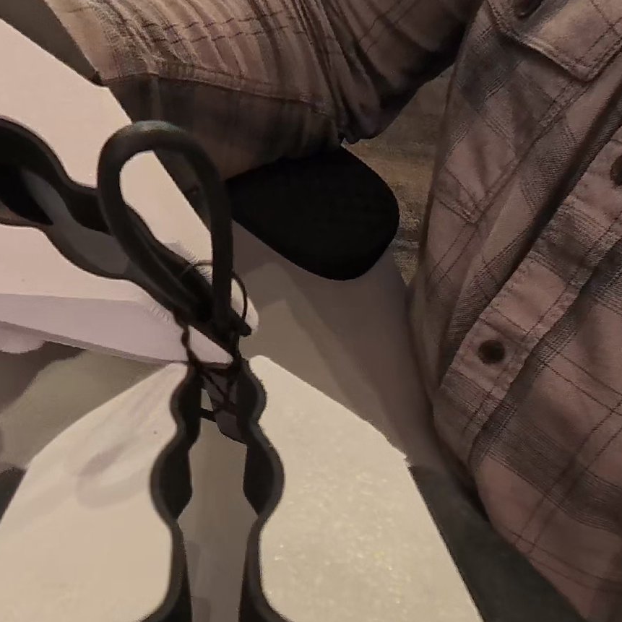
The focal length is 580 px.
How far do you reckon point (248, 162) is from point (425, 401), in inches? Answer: 7.5
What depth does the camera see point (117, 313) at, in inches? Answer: 4.8
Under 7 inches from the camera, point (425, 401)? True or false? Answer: False.
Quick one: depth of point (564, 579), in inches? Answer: 12.0
